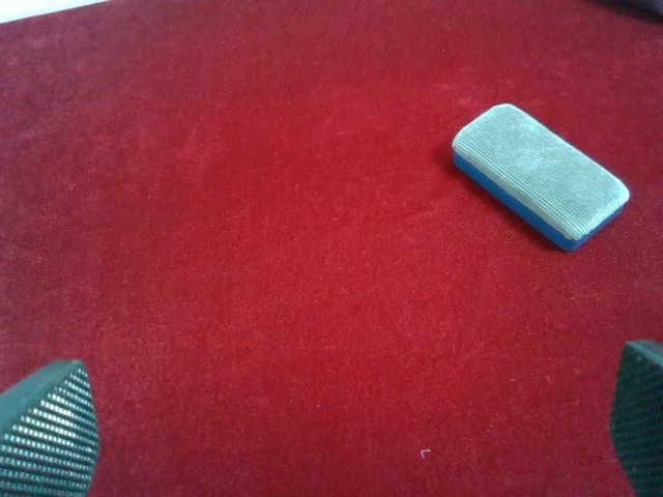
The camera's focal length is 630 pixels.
Q: Is distance camera to the grey rectangular sponge smaller than 20 cm?
A: No
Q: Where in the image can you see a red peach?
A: I'd need a view that shows the red peach, and this one doesn't.
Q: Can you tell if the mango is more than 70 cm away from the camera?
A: I don't see a mango.
Q: Depth-wise, point (400, 113) or point (111, 38): which comes first?
A: Point (400, 113)
